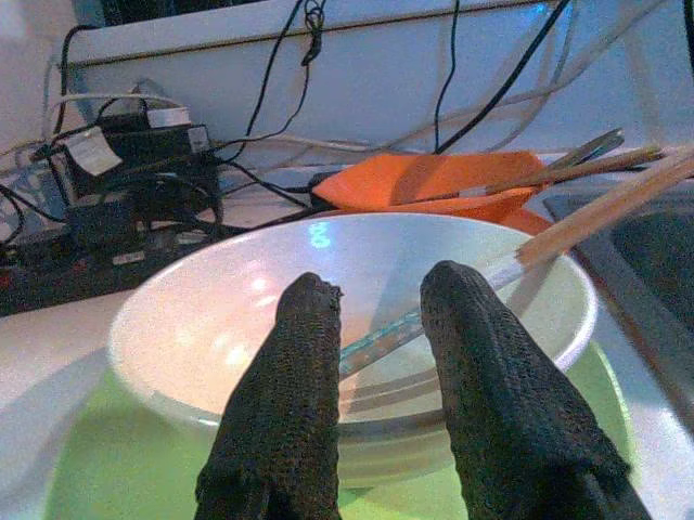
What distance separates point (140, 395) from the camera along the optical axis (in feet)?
0.38

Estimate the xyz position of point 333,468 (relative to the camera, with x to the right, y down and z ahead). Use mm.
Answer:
(-3, 31, 65)

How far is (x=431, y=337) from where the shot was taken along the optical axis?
92 mm

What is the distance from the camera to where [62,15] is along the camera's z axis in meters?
0.59

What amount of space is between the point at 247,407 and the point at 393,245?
0.530 feet

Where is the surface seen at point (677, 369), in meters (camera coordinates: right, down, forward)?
(0.155, 0.051, 0.206)

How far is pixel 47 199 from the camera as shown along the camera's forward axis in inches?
22.43

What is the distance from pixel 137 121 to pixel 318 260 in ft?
1.37

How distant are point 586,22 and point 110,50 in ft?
1.90

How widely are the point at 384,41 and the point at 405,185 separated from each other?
0.19 metres

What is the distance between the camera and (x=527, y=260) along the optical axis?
0.537 feet

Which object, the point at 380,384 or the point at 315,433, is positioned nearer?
the point at 315,433

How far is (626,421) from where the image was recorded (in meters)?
0.15

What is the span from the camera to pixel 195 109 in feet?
1.94

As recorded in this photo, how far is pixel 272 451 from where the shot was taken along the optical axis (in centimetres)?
5.7

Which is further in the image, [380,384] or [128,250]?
[128,250]

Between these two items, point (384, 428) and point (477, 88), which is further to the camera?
point (477, 88)

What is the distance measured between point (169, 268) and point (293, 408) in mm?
149

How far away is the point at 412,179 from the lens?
0.43 m

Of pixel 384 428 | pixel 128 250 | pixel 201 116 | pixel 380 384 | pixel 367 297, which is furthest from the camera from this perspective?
pixel 201 116

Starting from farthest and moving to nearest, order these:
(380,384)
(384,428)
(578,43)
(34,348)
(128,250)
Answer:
1. (578,43)
2. (128,250)
3. (34,348)
4. (380,384)
5. (384,428)

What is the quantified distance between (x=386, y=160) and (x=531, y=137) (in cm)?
19.0

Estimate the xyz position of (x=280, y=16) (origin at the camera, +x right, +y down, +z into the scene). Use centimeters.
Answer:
(-8.3, -28.4, 49.7)
